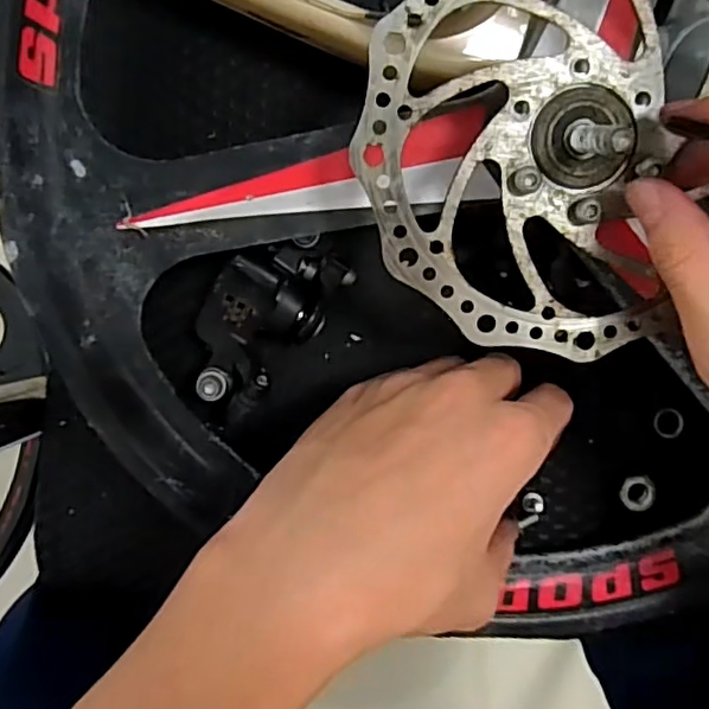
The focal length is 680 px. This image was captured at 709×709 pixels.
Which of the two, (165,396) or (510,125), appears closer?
(510,125)

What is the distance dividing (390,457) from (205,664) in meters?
0.077

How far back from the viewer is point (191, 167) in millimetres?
253

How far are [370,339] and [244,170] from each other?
10.1 centimetres

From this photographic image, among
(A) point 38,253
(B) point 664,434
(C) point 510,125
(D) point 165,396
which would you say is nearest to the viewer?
(C) point 510,125

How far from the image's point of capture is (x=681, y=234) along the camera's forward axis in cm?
20.2

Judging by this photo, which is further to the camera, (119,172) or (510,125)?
(119,172)

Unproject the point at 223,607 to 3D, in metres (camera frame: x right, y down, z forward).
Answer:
(-0.037, 0.068, 0.208)

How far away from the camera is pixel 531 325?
0.797ft

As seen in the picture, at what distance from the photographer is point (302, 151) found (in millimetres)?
252

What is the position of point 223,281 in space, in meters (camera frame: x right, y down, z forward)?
(-0.054, -0.034, 0.279)

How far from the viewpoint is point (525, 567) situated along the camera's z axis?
0.317m

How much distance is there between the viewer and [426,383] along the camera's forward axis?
25.3 cm

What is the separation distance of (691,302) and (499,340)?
0.215ft

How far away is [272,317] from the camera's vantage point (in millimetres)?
284

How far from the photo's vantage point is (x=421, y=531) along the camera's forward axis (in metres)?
0.221

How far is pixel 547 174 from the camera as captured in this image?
0.225m

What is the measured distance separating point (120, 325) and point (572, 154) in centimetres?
18.2

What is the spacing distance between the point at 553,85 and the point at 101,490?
257 millimetres

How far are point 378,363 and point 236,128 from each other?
0.410 ft

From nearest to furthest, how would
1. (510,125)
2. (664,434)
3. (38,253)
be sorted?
(510,125) → (38,253) → (664,434)

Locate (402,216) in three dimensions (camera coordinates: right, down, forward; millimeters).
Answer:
(17, -50, 228)
